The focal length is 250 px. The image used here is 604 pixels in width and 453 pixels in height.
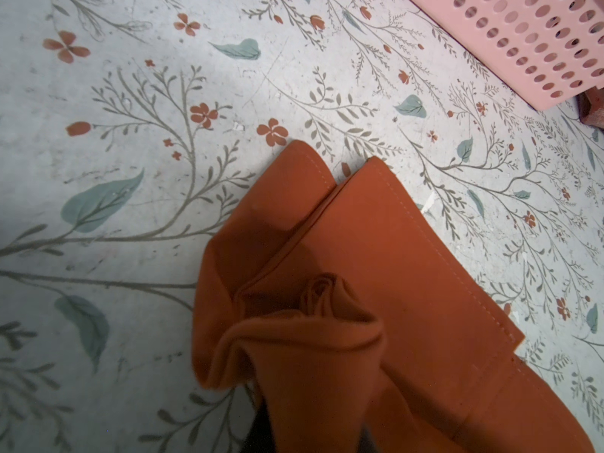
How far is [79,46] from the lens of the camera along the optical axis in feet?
0.361

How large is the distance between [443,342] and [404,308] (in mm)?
31

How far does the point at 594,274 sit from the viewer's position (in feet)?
0.829

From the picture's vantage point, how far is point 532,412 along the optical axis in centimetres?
15.3

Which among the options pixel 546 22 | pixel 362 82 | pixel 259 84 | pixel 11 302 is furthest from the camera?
pixel 546 22

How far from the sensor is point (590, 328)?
0.739ft

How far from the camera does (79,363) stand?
87 millimetres

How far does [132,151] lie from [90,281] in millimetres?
52

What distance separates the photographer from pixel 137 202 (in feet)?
0.346

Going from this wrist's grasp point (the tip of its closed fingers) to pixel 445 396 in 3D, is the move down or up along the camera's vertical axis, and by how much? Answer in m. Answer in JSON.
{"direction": "down", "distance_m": 0.034}

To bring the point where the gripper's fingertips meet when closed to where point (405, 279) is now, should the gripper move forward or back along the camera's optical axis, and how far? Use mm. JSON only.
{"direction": "forward", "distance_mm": 46}

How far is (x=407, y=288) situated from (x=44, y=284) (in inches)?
6.21

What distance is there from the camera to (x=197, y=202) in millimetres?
115

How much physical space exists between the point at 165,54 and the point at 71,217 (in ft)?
0.274

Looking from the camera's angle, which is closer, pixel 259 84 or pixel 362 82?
pixel 259 84

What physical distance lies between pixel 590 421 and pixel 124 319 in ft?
1.064

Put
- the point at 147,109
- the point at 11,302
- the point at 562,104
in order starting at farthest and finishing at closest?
the point at 562,104
the point at 147,109
the point at 11,302

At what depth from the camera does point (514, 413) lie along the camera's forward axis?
148 mm

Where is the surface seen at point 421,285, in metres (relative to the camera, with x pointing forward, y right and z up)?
(0.145, 0.068, -0.032)

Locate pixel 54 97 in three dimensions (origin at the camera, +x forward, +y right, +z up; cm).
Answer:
(10.2, -9.9, 4.8)

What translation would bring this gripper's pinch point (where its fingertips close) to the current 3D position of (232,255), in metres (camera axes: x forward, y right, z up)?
(0.017, -0.031, 0.038)

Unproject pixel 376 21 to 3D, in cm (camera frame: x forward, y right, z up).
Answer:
(20.1, 5.9, 15.3)

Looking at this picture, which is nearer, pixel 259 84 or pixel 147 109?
pixel 147 109

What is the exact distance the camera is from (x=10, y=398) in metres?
0.079

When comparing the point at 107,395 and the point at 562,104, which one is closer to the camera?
the point at 107,395

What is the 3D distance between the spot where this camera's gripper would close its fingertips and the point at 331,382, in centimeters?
3.3

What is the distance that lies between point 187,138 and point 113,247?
0.178ft
